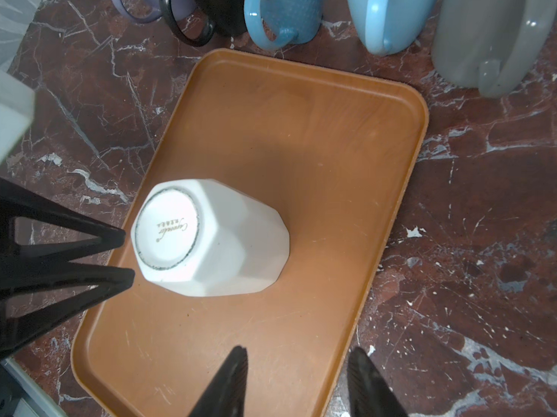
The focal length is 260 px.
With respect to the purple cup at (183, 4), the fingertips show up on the right side of the frame.
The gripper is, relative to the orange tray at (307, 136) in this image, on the left.
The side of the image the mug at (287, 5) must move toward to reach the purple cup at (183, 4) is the left.
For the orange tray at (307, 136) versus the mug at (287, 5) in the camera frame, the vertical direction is down.
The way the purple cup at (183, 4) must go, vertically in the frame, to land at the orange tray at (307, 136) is down.
